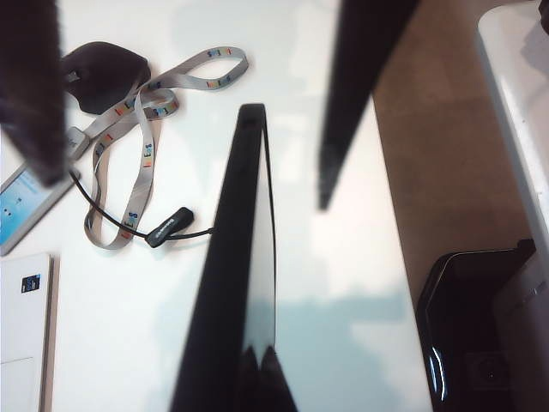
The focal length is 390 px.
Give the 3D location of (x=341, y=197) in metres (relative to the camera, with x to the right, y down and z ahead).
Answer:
(0.054, -0.008, 0.351)

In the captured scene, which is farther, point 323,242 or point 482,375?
point 482,375

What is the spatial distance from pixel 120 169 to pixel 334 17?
0.941 ft

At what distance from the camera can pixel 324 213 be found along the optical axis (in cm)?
34.8

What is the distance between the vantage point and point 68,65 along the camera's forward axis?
41.5 cm

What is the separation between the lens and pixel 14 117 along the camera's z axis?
101mm

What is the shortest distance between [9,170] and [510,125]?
513 millimetres

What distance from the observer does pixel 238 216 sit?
90mm

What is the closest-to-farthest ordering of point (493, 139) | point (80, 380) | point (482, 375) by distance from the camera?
point (80, 380) → point (482, 375) → point (493, 139)

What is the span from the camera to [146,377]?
0.315 m

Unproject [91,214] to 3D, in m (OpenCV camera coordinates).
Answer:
(-0.186, 0.007, 0.381)

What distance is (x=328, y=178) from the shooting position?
1.185 ft

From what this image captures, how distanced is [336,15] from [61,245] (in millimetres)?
377

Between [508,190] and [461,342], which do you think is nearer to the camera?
[461,342]

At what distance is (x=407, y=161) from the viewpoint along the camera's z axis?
4.045 feet

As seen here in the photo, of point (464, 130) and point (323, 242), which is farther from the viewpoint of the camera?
point (464, 130)

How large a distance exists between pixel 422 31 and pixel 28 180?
1.416 meters

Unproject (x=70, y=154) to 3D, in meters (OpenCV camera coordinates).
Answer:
(-0.221, -0.055, 0.409)

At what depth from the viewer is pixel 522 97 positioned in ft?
1.218

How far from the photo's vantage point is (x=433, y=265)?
102.1 cm

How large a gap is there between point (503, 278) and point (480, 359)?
0.638ft

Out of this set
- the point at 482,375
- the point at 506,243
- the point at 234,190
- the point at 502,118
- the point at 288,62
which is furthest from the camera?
the point at 506,243

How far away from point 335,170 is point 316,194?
0.098 ft
